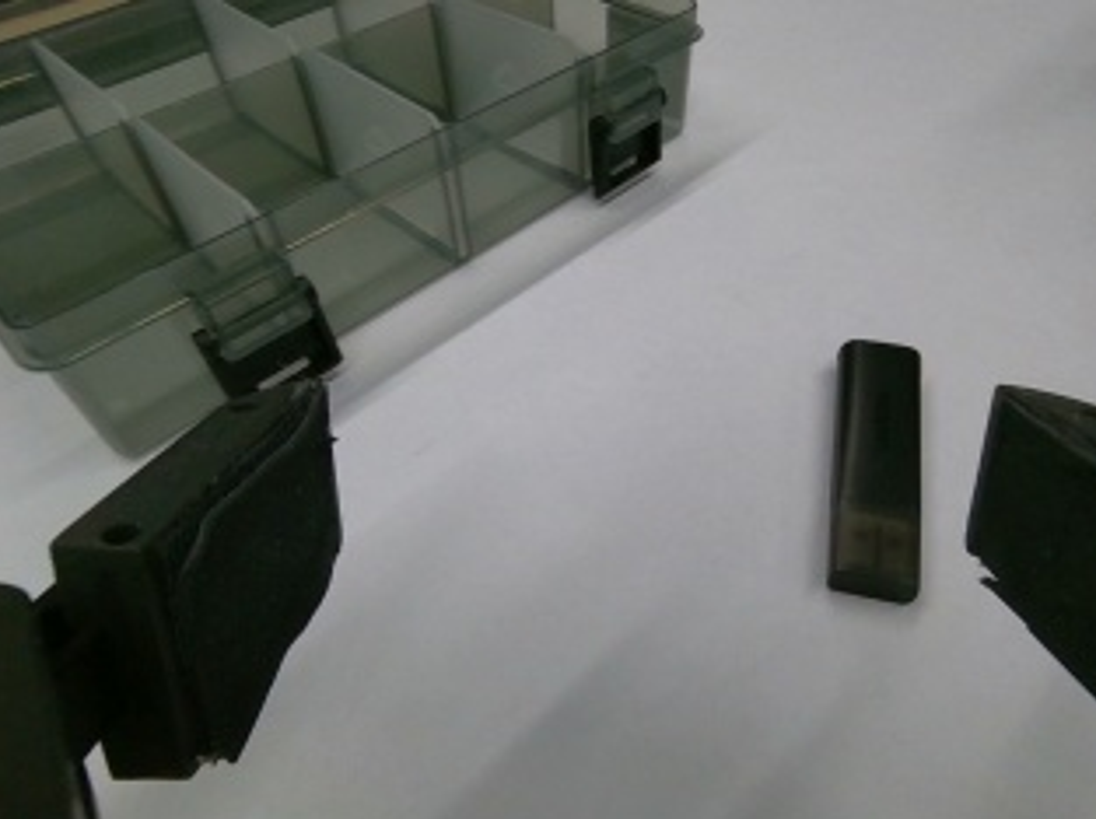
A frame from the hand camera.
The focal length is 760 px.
the small black stick @ (880, 474) physical width: 1.7 cm
the small black stick @ (880, 474) camera range: 15.1 cm
